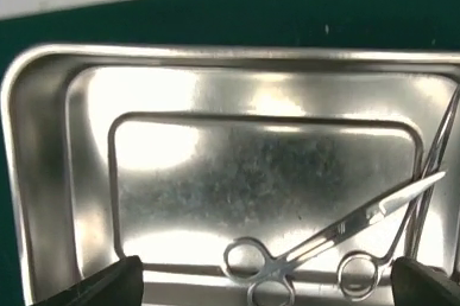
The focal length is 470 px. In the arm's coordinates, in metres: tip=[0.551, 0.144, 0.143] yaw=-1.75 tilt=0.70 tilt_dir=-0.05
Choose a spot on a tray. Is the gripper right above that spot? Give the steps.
Tray: at (159, 154)
Where the gripper would land: (291, 206)
Error right in the image ≈ -0.075 m
Error up in the image ≈ 0.029 m
Image right, in the arm's axes = (cos(yaw), sin(yaw)) = (cos(-1.75), sin(-1.75)) = (-0.178, -0.984)
Image up, in the arm's axes = (-sin(yaw), cos(yaw)) = (0.984, -0.178)
Move = error right × image right + error up × image up = -0.075 × (-0.178, -0.984) + 0.029 × (0.984, -0.178) = (0.042, 0.069) m
Goal = tip + move = (0.551, 0.144) + (0.042, 0.069) = (0.593, 0.213) m
Distance to move = √(0.042² + 0.069²) = 0.081 m
Lined up (within 0.02 m)? 0.081 ≥ 0.02, so no
